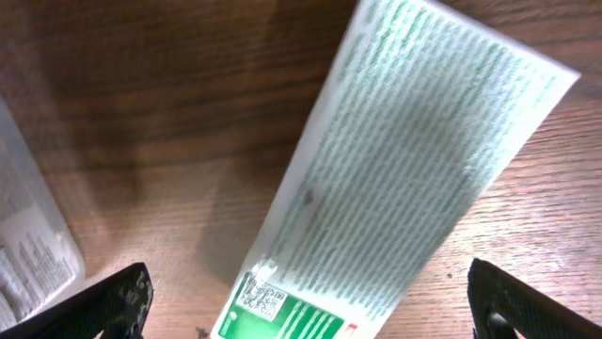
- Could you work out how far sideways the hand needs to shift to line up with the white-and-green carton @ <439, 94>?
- 1.3 in to the right
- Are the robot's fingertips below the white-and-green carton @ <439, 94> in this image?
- yes
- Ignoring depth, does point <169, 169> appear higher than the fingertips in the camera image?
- yes
